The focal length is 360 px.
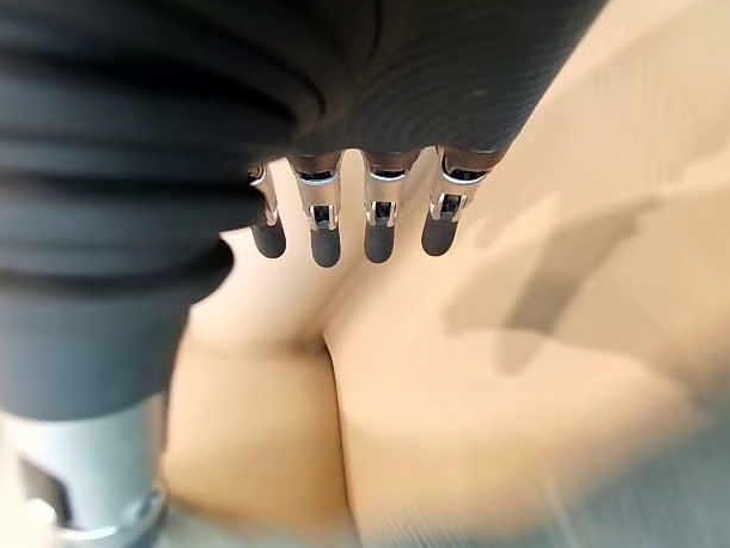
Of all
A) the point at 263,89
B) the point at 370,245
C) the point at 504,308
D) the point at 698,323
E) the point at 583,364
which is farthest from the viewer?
the point at 370,245

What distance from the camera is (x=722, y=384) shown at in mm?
78

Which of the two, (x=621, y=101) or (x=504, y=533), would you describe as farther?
(x=504, y=533)

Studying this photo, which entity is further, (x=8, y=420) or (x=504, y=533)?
(x=504, y=533)

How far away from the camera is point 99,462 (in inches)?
2.98

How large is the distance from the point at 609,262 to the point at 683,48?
53 millimetres

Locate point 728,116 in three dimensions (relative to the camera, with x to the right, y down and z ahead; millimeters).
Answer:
(80, -34, 81)

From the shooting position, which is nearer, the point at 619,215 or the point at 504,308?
the point at 619,215

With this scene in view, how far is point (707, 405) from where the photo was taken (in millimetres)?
79

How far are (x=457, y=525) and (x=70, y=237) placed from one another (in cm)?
17.2

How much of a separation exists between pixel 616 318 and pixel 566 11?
3.11 inches

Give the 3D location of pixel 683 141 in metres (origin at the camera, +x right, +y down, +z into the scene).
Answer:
(0.076, -0.031, 0.089)

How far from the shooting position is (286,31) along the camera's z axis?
0.04 m

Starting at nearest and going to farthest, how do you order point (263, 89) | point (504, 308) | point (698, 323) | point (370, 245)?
point (263, 89) < point (698, 323) < point (504, 308) < point (370, 245)

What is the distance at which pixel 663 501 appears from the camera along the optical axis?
0.250 ft

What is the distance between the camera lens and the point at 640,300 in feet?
0.31

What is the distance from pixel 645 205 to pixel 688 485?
65 millimetres

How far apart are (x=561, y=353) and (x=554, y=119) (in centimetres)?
7.5

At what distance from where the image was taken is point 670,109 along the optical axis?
0.299 ft

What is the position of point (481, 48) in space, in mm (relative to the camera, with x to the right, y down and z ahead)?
(17, -33, 55)

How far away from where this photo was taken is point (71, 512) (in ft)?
0.30

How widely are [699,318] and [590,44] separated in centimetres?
8.1

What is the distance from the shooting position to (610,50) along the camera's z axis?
105 millimetres
